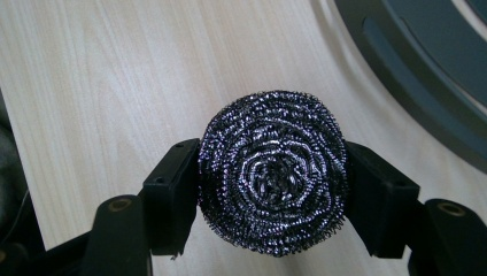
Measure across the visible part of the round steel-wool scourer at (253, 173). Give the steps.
Real span ≈ 4.4 cm
Edges: (200, 173), (346, 173)
Span in the image = 346 − 200 = 146 px
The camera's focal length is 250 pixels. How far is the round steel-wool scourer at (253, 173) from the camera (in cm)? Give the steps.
Depth = focal length × real span / span in the image = 250 × 4.4 / 146 = 7.5 cm
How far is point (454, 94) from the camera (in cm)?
12.3
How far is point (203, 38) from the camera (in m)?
0.167
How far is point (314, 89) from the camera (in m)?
0.161
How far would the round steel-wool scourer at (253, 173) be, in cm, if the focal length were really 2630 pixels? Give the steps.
Depth = focal length × real span / span in the image = 2630 × 4.4 / 146 = 79.3 cm
